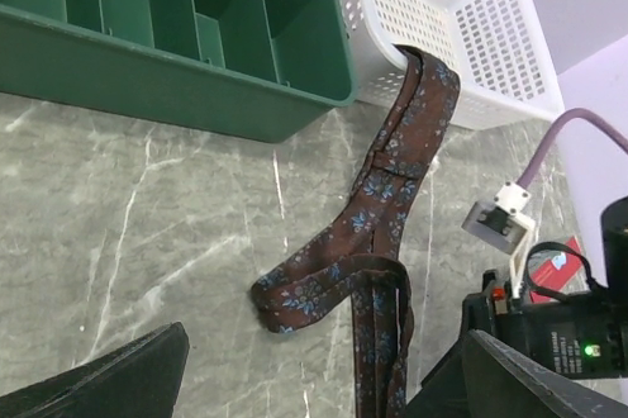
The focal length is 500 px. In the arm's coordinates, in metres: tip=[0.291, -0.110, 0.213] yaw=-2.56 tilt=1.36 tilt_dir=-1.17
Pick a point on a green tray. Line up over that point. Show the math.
Green tray: pixel (232, 53)
Going straight down, the gripper lands at: (113, 410)
Gap right in the image ≈ 0.031 m
Gap up in the image ≈ 0.281 m
Image right, in the arm's axes = (cos(yaw), sin(yaw)) = (cos(-2.56), sin(-2.56)) = (-0.836, -0.549)
Image up, in the arm's axes = (-sin(yaw), cos(yaw)) = (0.549, -0.836)
Move = gap right * image right + gap up * image up = 0.031 * (-0.836, -0.549) + 0.281 * (0.549, -0.836) = (0.128, -0.252) m
Target = tip + move = (0.291, -0.110) + (0.128, -0.252) = (0.419, -0.362) m
Length of the move = sqrt(0.128^2 + (-0.252)^2) = 0.283 m
Lined up already (within 0.02 m)? 0.283 >= 0.02, so no
